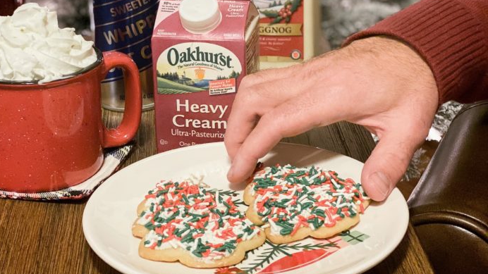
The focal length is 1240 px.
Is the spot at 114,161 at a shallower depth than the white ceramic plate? no
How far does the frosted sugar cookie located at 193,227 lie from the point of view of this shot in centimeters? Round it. 84 centimetres
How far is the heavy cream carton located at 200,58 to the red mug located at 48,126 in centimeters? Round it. 13 centimetres
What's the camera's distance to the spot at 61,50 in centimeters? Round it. 91 centimetres
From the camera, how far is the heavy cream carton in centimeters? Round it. 95 centimetres
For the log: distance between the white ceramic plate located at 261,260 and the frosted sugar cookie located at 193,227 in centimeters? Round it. 5 centimetres
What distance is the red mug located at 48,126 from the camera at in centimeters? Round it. 90 centimetres
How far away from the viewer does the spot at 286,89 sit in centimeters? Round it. 90 centimetres
